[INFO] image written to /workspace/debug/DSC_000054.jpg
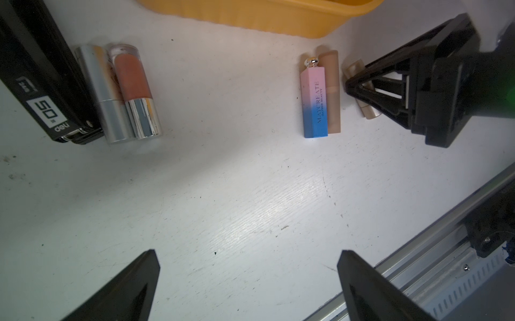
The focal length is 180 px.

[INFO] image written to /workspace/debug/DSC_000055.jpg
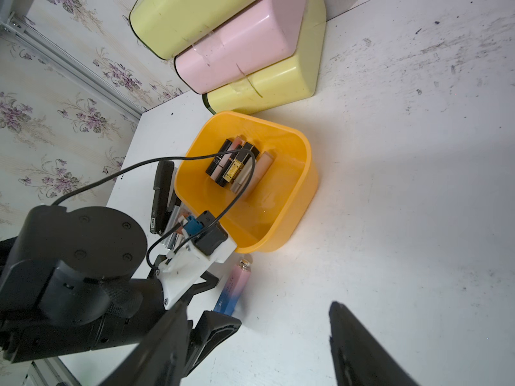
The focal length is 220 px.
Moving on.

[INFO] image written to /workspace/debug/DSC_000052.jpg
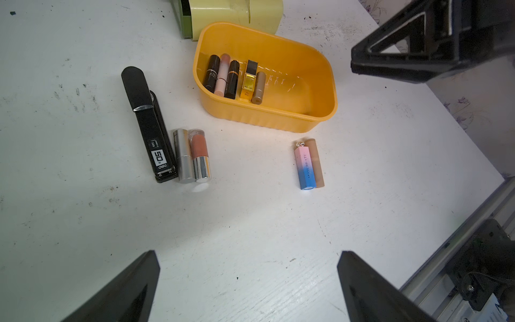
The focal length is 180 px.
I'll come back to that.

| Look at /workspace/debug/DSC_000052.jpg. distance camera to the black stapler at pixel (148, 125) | 24 centimeters. |
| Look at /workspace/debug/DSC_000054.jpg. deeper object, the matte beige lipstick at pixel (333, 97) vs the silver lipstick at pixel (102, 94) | The matte beige lipstick. |
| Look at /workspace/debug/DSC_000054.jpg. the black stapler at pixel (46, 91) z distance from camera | 13 centimeters. |
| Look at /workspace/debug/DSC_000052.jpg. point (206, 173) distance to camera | 26 centimeters. |
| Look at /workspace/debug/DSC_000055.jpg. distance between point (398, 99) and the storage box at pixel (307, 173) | 16 centimeters. |
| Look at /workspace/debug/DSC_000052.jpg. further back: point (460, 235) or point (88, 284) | Point (460, 235). |
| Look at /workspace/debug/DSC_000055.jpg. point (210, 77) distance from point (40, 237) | 31 centimeters. |
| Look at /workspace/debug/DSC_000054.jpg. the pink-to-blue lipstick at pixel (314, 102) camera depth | 19 centimeters. |
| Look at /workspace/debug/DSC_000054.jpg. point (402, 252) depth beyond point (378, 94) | 7 centimeters. |
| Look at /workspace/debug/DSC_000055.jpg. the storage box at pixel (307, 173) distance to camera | 25 centimeters. |
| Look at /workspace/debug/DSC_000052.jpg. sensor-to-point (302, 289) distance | 25 centimeters. |
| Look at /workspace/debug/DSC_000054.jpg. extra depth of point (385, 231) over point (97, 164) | 8 centimeters. |
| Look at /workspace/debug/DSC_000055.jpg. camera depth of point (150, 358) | 7 centimeters. |
